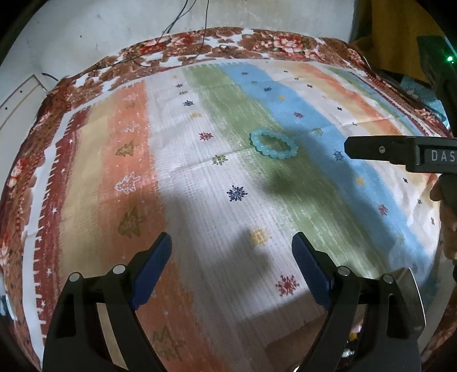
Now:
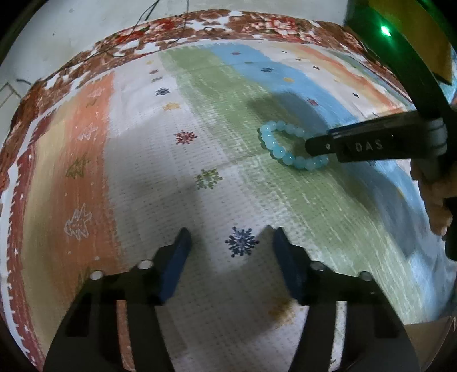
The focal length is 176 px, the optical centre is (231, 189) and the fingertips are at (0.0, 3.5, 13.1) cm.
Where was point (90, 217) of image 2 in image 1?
[138, 179]
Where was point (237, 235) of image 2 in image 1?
[234, 190]
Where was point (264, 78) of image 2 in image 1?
[263, 97]
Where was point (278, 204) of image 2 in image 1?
[260, 175]
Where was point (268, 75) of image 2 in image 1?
[267, 94]
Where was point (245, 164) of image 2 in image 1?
[242, 152]
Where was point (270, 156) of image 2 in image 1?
[255, 149]
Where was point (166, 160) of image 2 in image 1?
[193, 149]
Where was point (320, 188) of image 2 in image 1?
[289, 169]
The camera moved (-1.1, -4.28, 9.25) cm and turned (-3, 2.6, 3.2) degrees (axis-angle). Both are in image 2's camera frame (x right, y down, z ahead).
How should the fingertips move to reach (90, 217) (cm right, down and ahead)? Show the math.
Same point in image 1: (138, 179)
Lens distortion: too large to triangulate
Estimated depth ≈ 11.7 cm
Right of the camera ≈ -12.6 cm
Down from the camera ≈ 2.5 cm
Offset = (right, down, depth) - fingertips = (-12.6, 2.5, 11.7) - (0.0, 3.5, 13.1) = (-12.6, -1.0, -1.4) cm
Would closing now pinch that exact spot? no
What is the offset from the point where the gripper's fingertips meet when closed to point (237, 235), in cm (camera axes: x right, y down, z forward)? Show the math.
Same point in image 1: (234, 190)
Lens distortion: small
With the camera's turn undone = (234, 190) rotated by (3, -2.6, -3.2) degrees = (226, 181)
Disparity in y = 181 - 235 = -54 px
Pixels from centre = 181 - 189 = -8 px
Depth = (focal length * move down - pixels from centre * move ahead) / disparity = (176 * (-4.28) - (-8) * 9.25) / (-54) = (-753.28 - (-74)) / (-54) = -679.28 / (-54) = 12.6 cm
Right of the camera = (x - centre x) * depth / focal length = (237 - 231) * 12.6 / 176 = 0.4 cm
Down from the camera = (y - centre y) * depth / focal length = (235 - 189) * 12.6 / 176 = 3.3 cm
Offset = (right, down, depth) - fingertips = (0.4, 3.3, 12.6) - (0.0, 3.5, 13.1) = (0.4, -0.2, -0.5) cm
Would closing now pinch that exact spot? yes
